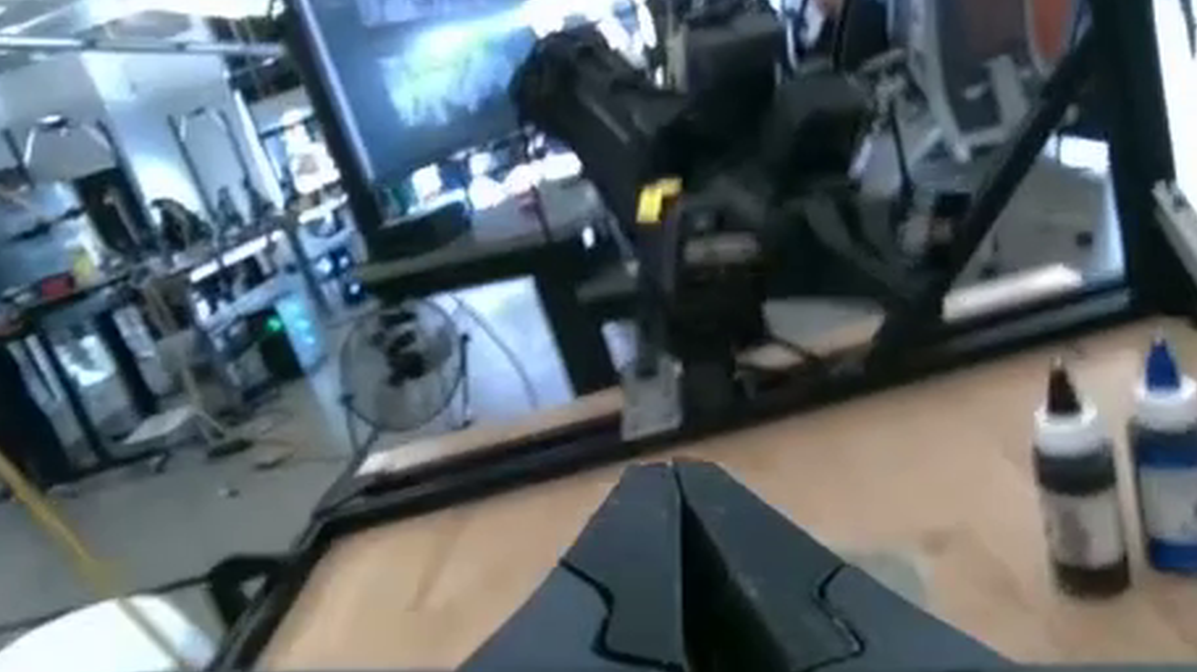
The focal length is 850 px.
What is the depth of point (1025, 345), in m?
0.687
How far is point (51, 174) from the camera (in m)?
4.691
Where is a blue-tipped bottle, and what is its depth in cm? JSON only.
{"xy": [1174, 465], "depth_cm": 39.1}
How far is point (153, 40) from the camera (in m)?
4.971
